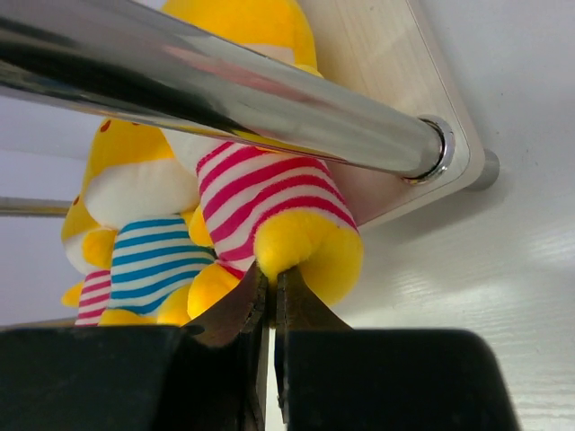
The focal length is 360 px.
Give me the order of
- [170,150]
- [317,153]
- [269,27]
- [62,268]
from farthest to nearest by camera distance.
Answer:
[62,268]
[170,150]
[269,27]
[317,153]

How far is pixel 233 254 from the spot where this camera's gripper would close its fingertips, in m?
0.024

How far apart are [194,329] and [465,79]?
212mm

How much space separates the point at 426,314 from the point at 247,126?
0.183m

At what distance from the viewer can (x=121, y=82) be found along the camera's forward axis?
7.2cm

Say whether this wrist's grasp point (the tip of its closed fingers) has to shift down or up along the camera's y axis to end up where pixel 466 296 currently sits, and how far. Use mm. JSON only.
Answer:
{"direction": "down", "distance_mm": 27}

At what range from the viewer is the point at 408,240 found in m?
0.235

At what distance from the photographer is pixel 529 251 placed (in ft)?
0.595

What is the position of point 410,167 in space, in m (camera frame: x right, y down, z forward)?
(0.050, -0.021, 0.147)

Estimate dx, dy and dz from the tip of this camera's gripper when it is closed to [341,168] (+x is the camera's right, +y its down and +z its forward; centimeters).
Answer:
(3.4, -4.7, 4.7)

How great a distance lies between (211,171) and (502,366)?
7.27 inches

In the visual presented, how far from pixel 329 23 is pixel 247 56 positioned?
14.8 cm

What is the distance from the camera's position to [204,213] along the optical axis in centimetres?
17.8

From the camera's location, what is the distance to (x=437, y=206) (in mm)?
220

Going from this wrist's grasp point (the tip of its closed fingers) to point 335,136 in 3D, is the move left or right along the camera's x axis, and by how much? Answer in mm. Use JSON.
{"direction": "right", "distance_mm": 20}

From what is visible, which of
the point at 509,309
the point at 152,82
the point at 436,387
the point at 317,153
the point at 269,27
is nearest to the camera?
the point at 436,387

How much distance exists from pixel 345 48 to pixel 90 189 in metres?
0.203

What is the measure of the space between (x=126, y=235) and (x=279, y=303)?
0.200 meters

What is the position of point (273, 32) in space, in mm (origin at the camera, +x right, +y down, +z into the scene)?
(-7, -86, 163)

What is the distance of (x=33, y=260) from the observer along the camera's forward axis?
0.696 m

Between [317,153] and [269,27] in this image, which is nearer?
[317,153]

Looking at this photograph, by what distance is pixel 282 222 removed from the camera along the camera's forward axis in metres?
0.132

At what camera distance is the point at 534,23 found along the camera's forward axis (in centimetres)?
18.3

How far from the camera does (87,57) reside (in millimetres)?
66

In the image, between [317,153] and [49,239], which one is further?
[49,239]

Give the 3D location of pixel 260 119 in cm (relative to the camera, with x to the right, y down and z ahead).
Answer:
(-0.8, -2.6, 9.4)
